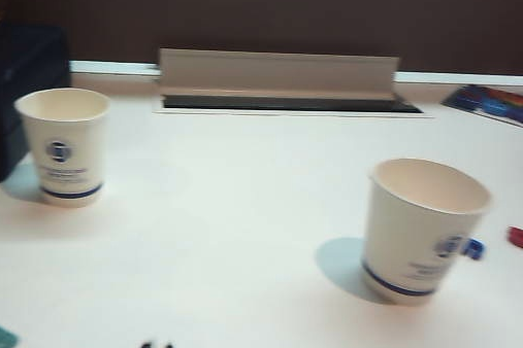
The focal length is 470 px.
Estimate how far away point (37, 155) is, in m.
0.378
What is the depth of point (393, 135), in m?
0.593
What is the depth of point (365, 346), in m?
0.295
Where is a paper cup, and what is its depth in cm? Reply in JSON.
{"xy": [72, 144], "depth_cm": 36.5}
